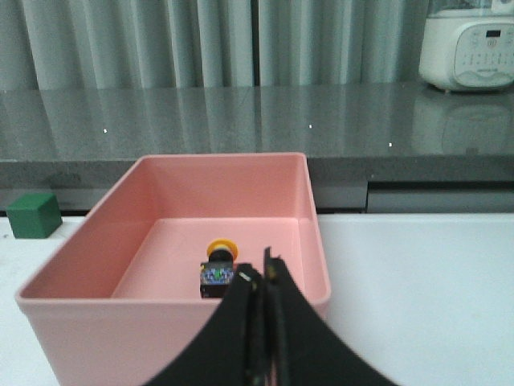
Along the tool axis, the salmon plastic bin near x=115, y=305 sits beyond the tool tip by 0.146 m.
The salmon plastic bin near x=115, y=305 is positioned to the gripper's left.
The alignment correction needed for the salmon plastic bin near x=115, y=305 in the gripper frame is 0.107 m to the left and 0.118 m down.
